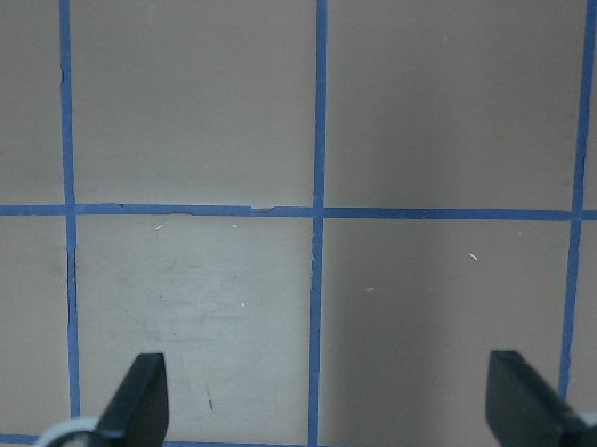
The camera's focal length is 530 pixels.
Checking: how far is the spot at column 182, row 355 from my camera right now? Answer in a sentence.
The distance from the camera to the spot at column 182, row 355 is 0.52 meters.
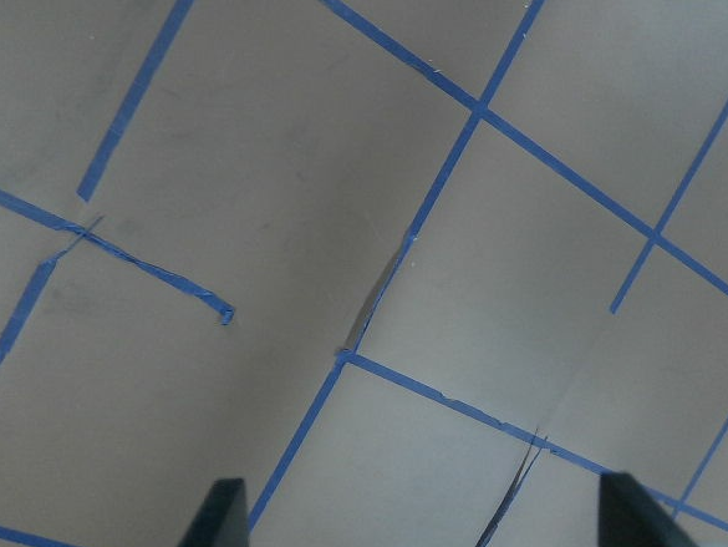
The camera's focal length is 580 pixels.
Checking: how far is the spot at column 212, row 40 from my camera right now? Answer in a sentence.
The distance from the camera to the spot at column 212, row 40 is 0.41 meters.
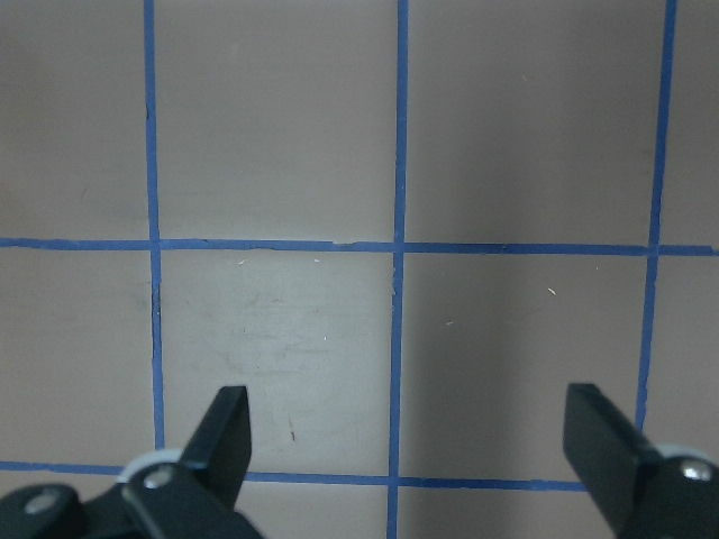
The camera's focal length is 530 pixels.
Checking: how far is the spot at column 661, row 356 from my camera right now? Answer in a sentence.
The distance from the camera to the spot at column 661, row 356 is 0.51 meters.
